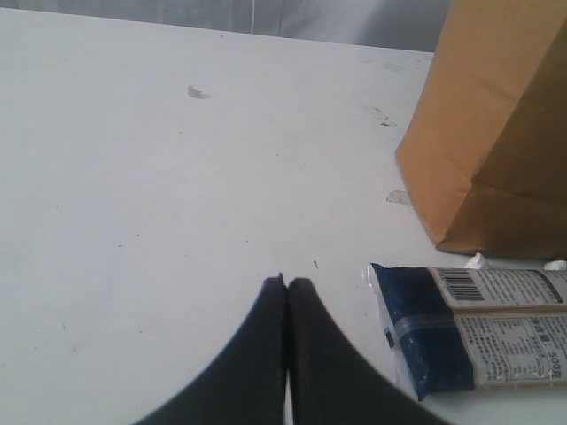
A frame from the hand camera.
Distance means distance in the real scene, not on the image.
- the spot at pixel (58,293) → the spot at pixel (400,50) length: 643 millimetres.
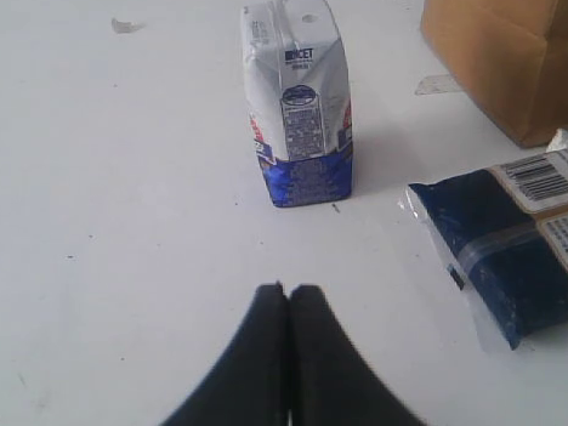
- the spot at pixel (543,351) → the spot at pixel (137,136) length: 264 millimetres.
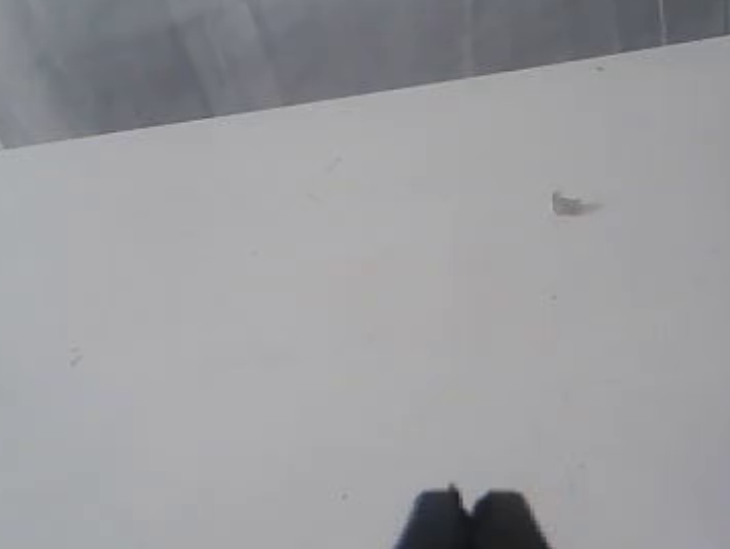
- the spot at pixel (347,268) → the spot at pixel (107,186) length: 247 millimetres.
